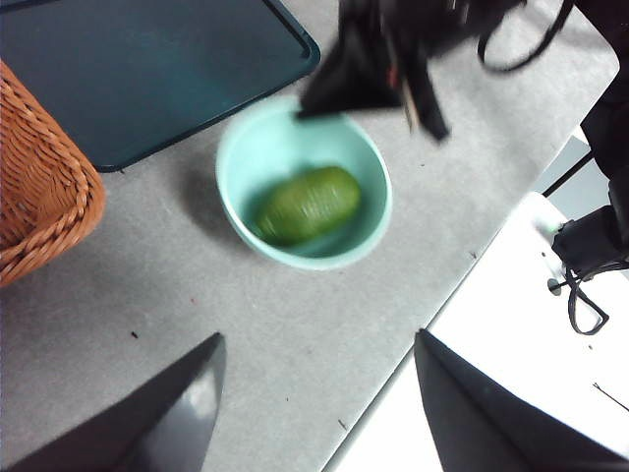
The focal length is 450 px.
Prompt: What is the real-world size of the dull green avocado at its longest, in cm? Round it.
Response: About 9 centimeters.

